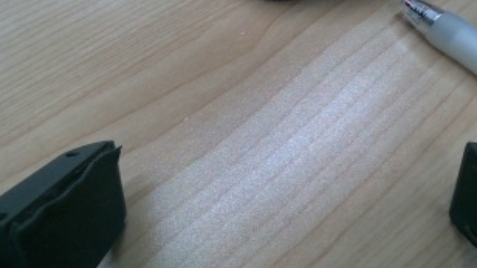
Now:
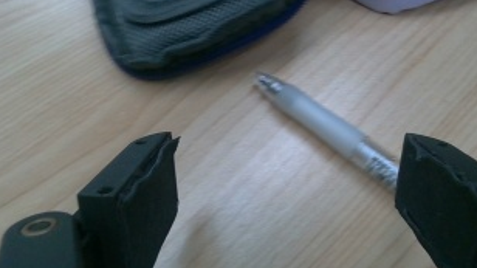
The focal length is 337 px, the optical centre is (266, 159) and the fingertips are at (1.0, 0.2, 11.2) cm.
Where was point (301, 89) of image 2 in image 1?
[463, 16]
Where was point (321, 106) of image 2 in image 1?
out of view
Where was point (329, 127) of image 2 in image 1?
out of view
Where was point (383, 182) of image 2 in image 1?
out of view
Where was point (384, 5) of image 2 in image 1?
out of view
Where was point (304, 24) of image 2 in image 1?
out of view
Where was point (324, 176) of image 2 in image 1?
out of view
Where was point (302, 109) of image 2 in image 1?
[465, 43]
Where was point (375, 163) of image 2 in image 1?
out of view
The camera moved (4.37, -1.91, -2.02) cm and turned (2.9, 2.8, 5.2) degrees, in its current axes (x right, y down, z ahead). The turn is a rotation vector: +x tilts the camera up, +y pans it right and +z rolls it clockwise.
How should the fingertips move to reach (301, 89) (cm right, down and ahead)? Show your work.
In image 1: (463, 16)
Lens distortion: small
With the camera's turn undone = (463, 16) rotated by (-2.9, -2.8, -5.2) degrees = (426, 23)
Disparity in x = 426 − 301 = 125 px
Pixels from centre = 426 − 266 = 160 px
Depth = (focal length × move right − pixels from centre × move ahead) / disparity = (337 × 4.37 − 160 × (-2.02)) / 125 = (1472.69 − (-323.2)) / 125 = 1795.89 / 125 = 14.4 cm
Right of the camera = (x − centre x) × depth / focal length = (301 − 266) × 14.4 / 337 = 1.5 cm
Down from the camera = (y − centre y) × depth / focal length = (89 − 159) × 14.4 / 337 = -3.0 cm
Offset = (right, down, depth) − fingertips = (1.5, -3.0, 14.4) − (1.0, 0.2, 11.2) = (0.5, -3.2, 3.2) cm
Between the fingers? no
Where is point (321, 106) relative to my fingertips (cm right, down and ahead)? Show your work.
In image 1: out of view, so can't triangulate
Depth by eye ≈ 13.8 cm
Right of the camera = (x − centre x) × depth / focal length = (321 − 266) × 13.8 / 337 = 2.3 cm
Down from the camera = (y − centre y) × depth / focal length = (106 − 159) × 13.8 / 337 = -2.2 cm
Offset = (right, down, depth) − fingertips = (2.3, -2.2, 13.8) − (1.0, 0.2, 11.2) = (1.3, -2.4, 2.6) cm
Between the fingers? no
